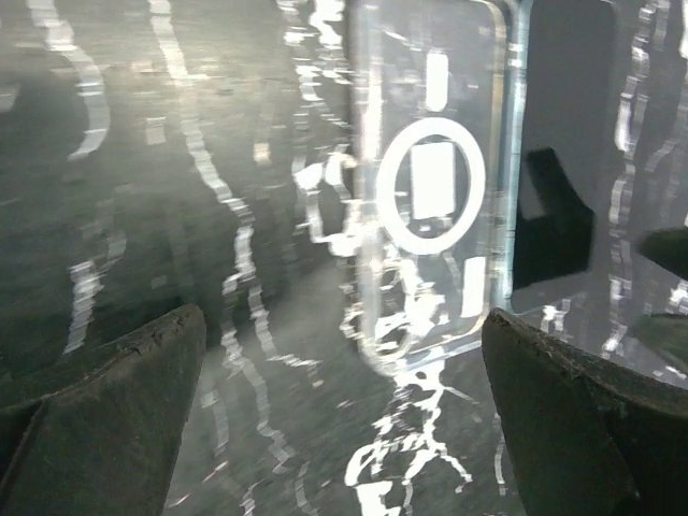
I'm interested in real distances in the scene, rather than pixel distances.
As the crow flies, point (598, 440) to point (456, 383) is 16 cm.
Checking point (456, 383) against point (586, 342), the farther from the camera turns out to be point (586, 342).
Looking through the camera, point (542, 311) is about 26 cm away.
